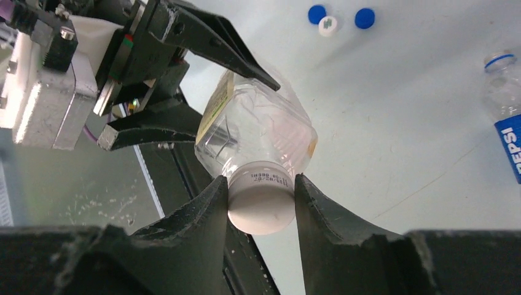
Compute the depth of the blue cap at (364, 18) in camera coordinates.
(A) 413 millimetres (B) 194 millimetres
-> (A) 413 millimetres
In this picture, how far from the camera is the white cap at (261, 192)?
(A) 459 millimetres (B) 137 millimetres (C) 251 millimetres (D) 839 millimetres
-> (B) 137 millimetres
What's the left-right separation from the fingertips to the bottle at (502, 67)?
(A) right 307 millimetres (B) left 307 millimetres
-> (A) right 307 millimetres
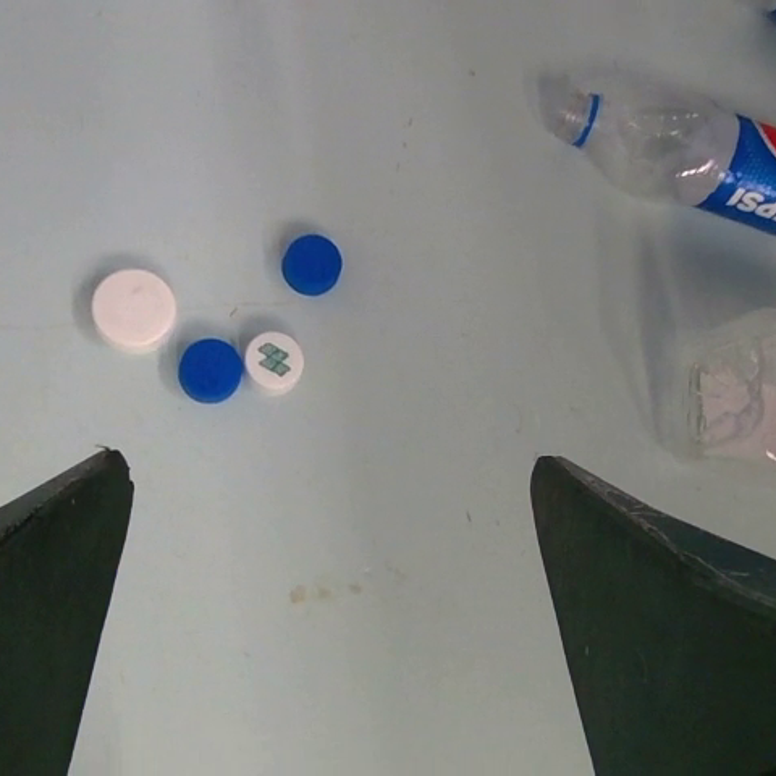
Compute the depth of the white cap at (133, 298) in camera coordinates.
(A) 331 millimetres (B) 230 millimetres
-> (A) 331 millimetres
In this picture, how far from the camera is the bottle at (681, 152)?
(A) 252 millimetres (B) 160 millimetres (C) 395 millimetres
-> (C) 395 millimetres
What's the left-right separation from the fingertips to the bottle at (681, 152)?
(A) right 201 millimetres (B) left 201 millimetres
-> (A) right 201 millimetres
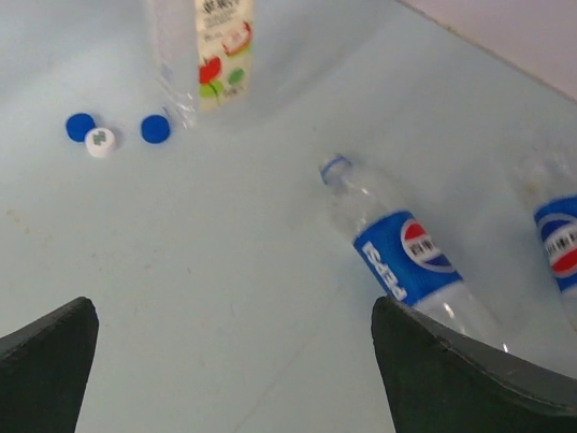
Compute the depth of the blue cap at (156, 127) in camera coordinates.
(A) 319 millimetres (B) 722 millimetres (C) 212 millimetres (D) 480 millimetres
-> (D) 480 millimetres
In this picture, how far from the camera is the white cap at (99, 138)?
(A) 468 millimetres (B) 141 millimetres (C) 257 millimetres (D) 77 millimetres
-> (A) 468 millimetres
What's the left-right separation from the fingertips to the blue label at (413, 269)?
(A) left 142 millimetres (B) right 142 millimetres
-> (B) right 142 millimetres
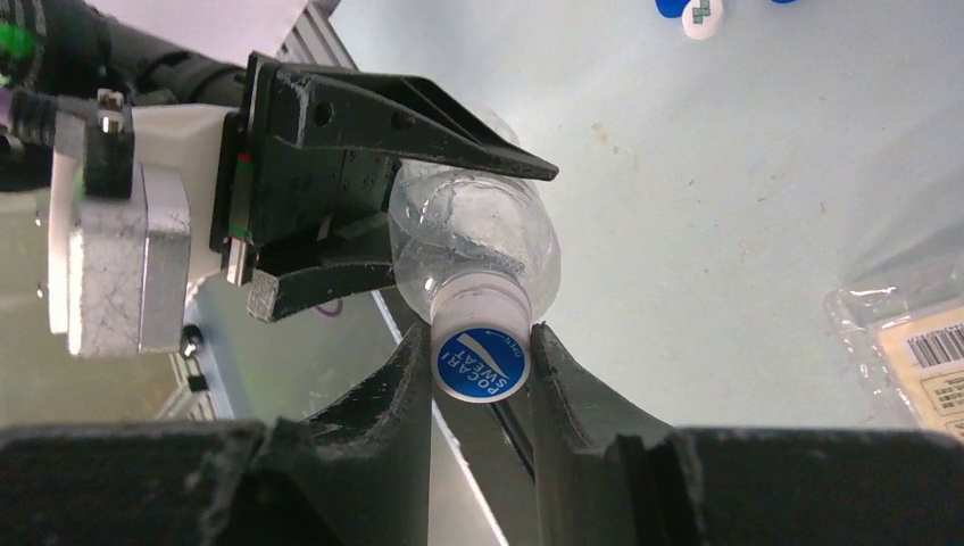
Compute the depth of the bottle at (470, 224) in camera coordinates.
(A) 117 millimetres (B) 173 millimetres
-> (B) 173 millimetres
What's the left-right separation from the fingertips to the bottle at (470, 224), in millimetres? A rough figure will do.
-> Left 5 millimetres.
